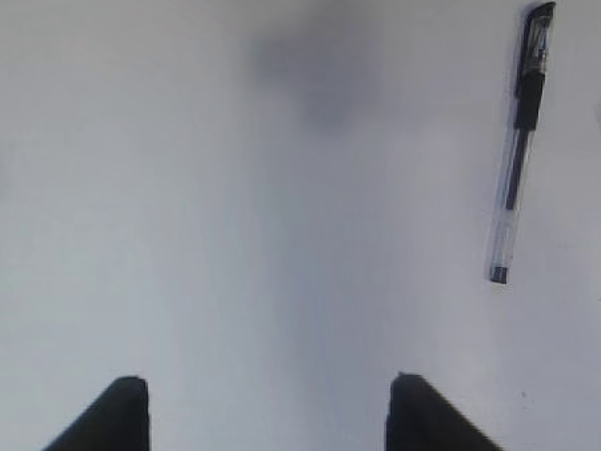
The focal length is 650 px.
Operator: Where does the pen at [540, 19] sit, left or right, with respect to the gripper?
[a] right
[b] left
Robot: a
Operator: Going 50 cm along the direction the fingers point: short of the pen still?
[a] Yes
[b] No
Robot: b
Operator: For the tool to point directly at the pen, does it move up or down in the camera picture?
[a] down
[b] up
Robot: b
